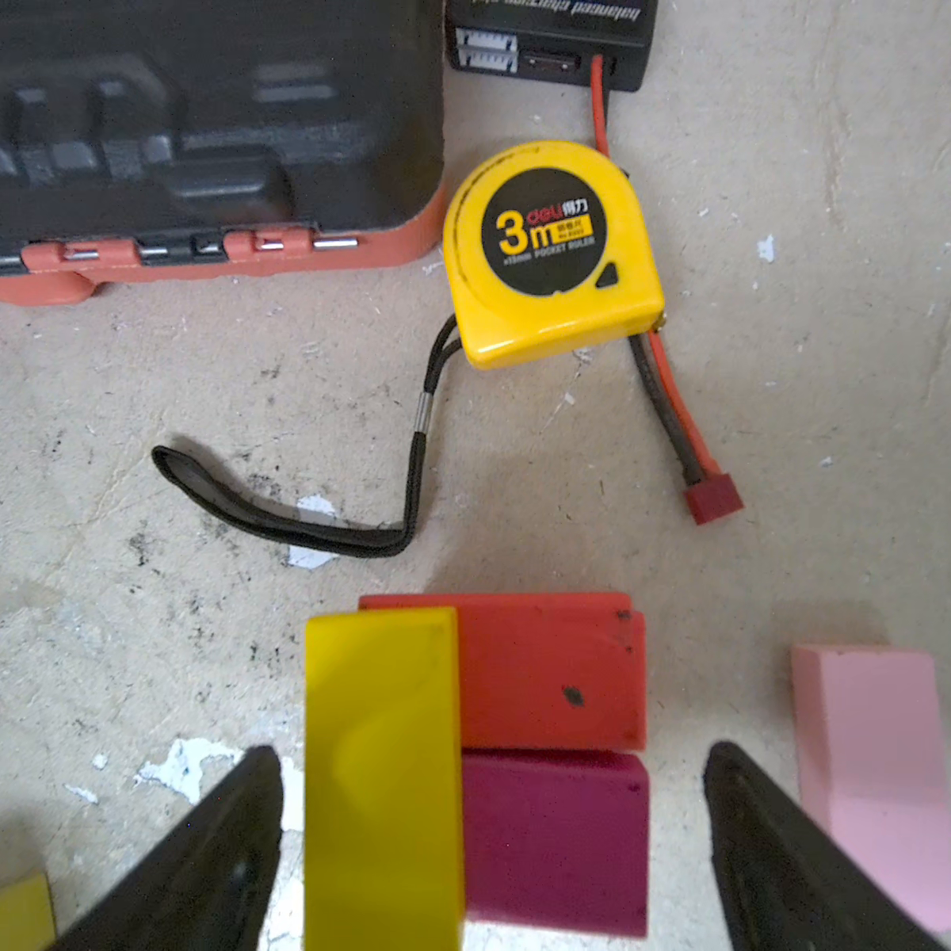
So in this shot, is the magenta block @ (557, 810) right or left of the yellow bar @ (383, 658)?
a: right b: left
a
The magenta block @ (557, 810) stays put; if you carried the pink block @ (874, 790) there, would you move it right or left across the image?
a: right b: left
b
Left or right: which way does the yellow bar travel to reach the tape measure in this shot?
a: right b: left
a
When the yellow bar is the comparison point, does the tape measure sit farther from the camera or closer to it?
a: closer b: farther
b
Regarding the picture, is the yellow bar down or up from the magenta block @ (557, 810)?
a: up b: down
a
Would 1cm of travel straight ahead put the fingertips further forward than the pink block @ (874, 790)?
a: Yes b: No
b
